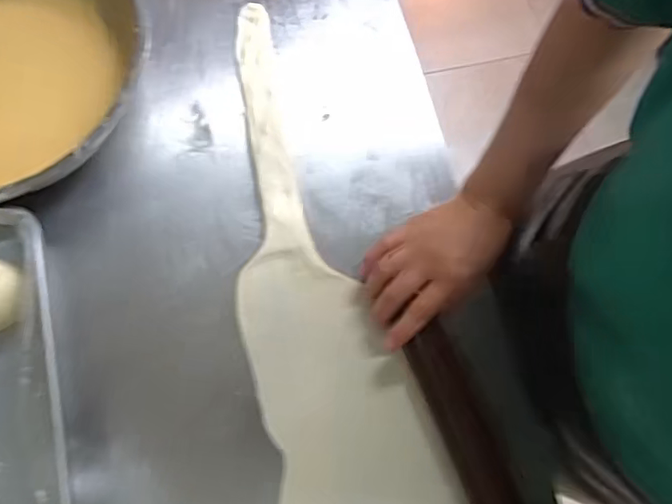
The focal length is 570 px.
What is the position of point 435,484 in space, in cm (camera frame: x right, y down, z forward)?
(8.1, 19.6, 50.6)

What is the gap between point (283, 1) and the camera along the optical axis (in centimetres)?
63.5

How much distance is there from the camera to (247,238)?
1.827ft

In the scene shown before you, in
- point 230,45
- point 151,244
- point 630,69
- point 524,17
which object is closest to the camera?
point 630,69

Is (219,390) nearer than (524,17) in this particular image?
Yes

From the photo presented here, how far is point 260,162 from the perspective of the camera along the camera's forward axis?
1.874ft

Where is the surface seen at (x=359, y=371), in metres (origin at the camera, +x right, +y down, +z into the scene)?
(0.019, 0.108, 0.529)

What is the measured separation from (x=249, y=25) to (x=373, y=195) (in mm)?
240

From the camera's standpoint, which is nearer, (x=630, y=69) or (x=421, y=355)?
(x=630, y=69)

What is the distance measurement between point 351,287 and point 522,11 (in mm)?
1488

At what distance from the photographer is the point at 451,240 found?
50.0 centimetres

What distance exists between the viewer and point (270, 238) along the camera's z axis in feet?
1.804

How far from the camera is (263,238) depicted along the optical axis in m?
0.553

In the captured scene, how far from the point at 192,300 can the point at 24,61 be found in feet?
1.079

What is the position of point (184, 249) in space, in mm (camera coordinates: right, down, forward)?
(-154, -3, 557)

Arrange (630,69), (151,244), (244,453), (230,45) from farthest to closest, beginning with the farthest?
(230,45), (151,244), (244,453), (630,69)

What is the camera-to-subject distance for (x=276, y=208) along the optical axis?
21.92 inches

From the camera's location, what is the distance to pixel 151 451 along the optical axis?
0.499 meters

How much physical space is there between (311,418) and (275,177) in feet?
0.759

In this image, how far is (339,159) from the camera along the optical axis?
586mm

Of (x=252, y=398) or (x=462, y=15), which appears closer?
(x=252, y=398)

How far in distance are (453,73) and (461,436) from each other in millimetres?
1314

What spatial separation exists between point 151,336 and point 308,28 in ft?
1.242
